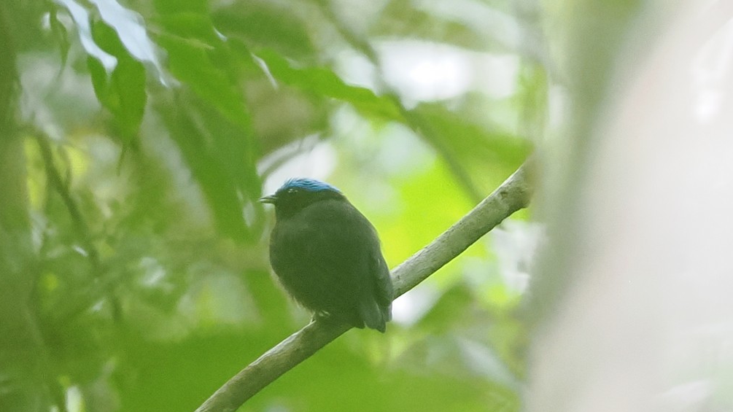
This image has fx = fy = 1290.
1. Looking at the bird at (330, 254), how wide is it?
A: 5.2 centimetres
B: 3.6 centimetres
C: 7.6 centimetres
D: 2.5 centimetres
A
2. Let me know the depth of the diagonal branch at (246, 388).
A: 114.7 centimetres
B: 55.9 centimetres
B
3. In the real world, how long is the bird at (330, 254)?
A: 12.3 centimetres
B: 4.1 centimetres
C: 6.0 centimetres
D: 8.6 centimetres
D
4. Estimate the distance that separates the bird at (330, 254) and the diagonal branch at (246, 388).
A: 6.5 centimetres
B: 9.4 centimetres
C: 13.7 centimetres
B
